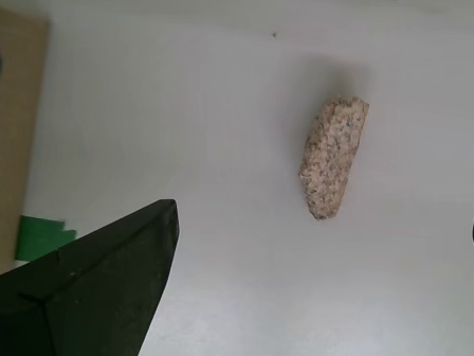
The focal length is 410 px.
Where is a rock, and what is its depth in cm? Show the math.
Pixel: (332, 142)
Edges: (311, 213), (345, 100)
Size in the image = sqrt((345 - 311)^2 + (213 - 100)^2) = 118 px
Physical size: about 6.3 cm
Depth = focal length * physical size / size in the image = 410 * 6.3 / 118 = 21.9 cm
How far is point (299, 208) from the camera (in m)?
0.24
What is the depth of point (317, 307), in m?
0.25
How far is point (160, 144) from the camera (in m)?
0.23
